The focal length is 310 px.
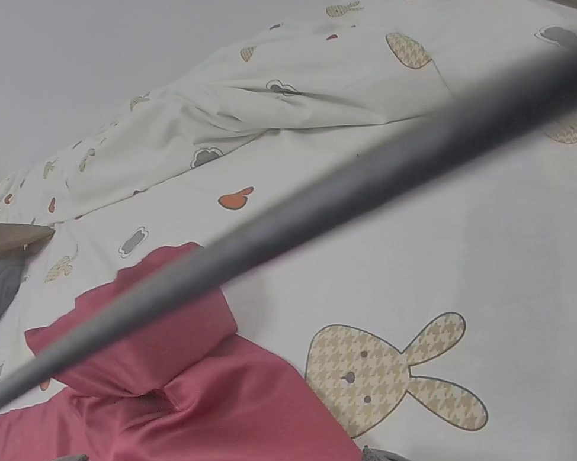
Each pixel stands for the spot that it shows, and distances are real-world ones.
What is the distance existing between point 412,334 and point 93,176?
0.586 meters

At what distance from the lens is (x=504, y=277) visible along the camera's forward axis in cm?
14.4

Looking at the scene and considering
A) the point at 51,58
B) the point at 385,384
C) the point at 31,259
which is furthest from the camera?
the point at 51,58

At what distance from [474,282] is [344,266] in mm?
73

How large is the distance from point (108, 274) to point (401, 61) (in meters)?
0.360

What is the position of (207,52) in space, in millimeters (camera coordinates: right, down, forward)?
(-199, -497, 801)

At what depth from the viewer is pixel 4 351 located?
0.943 feet

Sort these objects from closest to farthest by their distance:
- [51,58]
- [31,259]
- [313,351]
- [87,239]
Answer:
[313,351] < [87,239] < [31,259] < [51,58]

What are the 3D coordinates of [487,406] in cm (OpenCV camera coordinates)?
(8.5, 6.5, 10.4)

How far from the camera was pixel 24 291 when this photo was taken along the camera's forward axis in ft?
1.326

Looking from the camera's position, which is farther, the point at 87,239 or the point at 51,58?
the point at 51,58

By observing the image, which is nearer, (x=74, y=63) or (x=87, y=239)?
(x=87, y=239)

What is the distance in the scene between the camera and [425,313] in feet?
0.477

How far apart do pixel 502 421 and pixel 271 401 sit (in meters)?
0.100

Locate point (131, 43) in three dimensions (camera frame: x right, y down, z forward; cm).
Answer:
(-41.3, -56.1, 77.2)

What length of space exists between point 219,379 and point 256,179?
8.43 inches

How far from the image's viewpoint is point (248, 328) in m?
0.177

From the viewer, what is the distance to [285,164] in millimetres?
307

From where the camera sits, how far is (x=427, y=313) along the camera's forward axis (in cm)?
14.6

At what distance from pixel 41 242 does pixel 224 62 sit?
0.559 metres

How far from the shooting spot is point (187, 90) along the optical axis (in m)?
0.401

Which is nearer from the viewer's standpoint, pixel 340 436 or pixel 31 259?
pixel 340 436

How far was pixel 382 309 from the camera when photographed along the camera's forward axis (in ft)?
0.513
